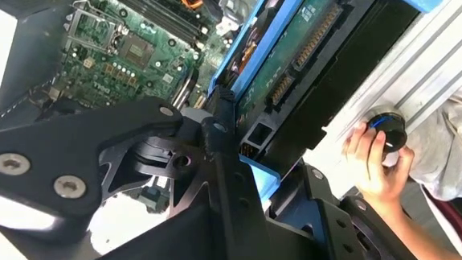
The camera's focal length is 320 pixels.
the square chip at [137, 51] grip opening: 4 cm
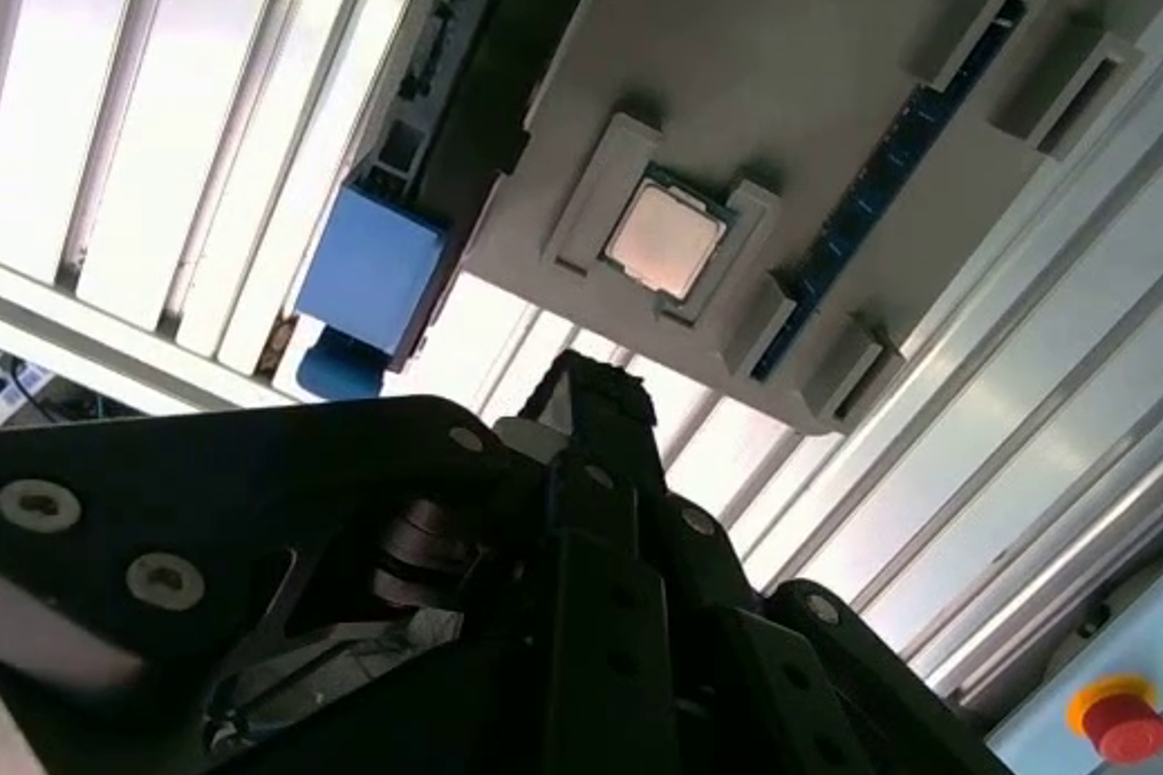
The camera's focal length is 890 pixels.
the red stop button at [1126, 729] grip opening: 3 cm
